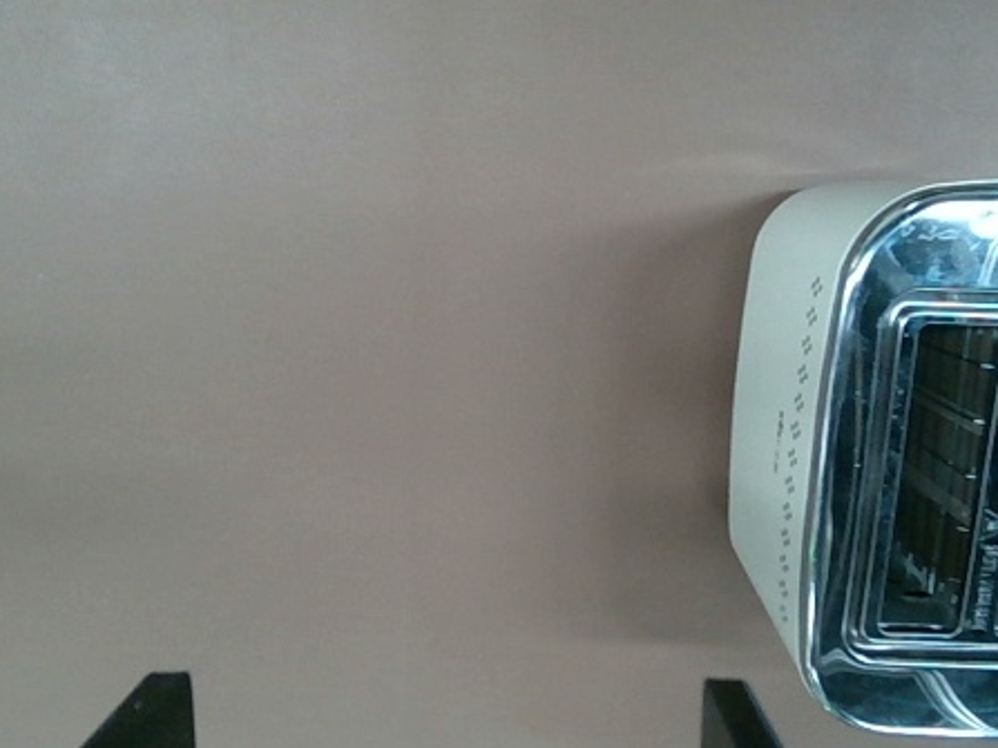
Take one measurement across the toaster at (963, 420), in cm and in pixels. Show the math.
True size ≈ 24.3 cm
Edge pixels: (928, 734), (990, 181)
Apparent size = √((990 − 928)² + (734 − 181)²) = 556 px
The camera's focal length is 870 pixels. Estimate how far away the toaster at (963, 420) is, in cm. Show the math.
Depth = focal length × true size / apparent size = 870 × 24.3 / 556 = 38.0 cm
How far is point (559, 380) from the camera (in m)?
0.540
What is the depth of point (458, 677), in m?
0.587
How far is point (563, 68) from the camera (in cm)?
49.9
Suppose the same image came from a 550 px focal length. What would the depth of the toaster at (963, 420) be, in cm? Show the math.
Depth = focal length × true size / apparent size = 550 × 24.3 / 556 = 24.0 cm
